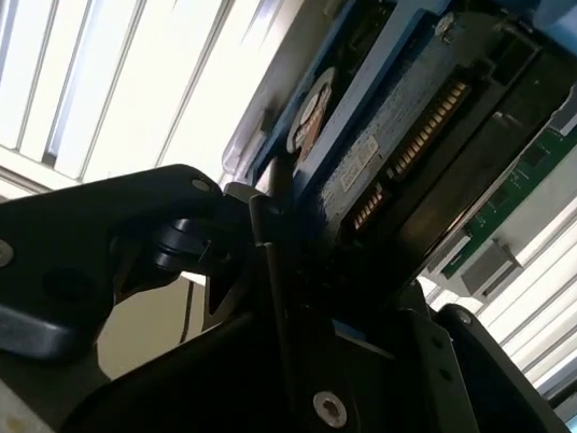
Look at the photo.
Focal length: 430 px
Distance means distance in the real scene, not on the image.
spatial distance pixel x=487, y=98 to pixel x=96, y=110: 23 centimeters
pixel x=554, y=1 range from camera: 8 centimeters
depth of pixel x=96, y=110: 26 centimeters
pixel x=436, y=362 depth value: 8 centimeters
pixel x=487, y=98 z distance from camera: 8 centimeters
